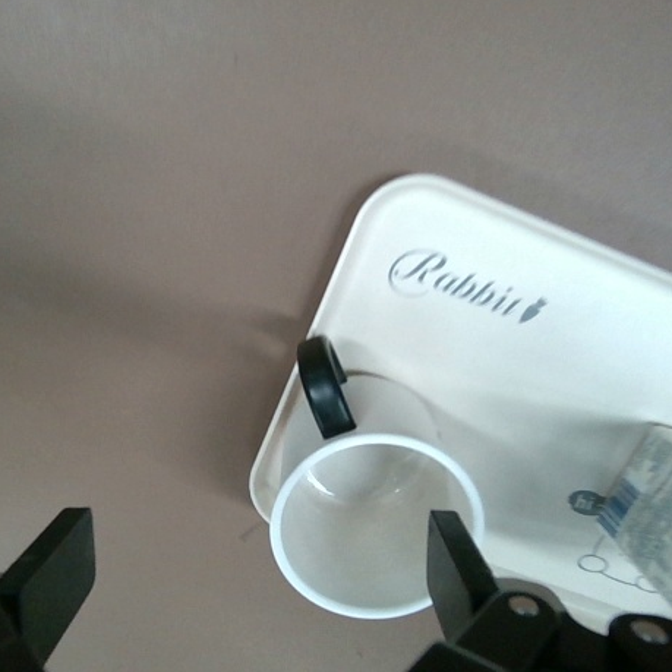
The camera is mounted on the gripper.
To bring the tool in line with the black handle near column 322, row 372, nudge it right.
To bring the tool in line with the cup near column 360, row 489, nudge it right.
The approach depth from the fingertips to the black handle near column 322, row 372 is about 4 inches.
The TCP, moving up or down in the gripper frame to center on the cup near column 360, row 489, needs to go 2 inches down.
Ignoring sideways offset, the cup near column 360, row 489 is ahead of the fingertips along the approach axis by 7 inches.
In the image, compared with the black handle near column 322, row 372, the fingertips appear lower.
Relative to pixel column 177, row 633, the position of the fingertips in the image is higher.
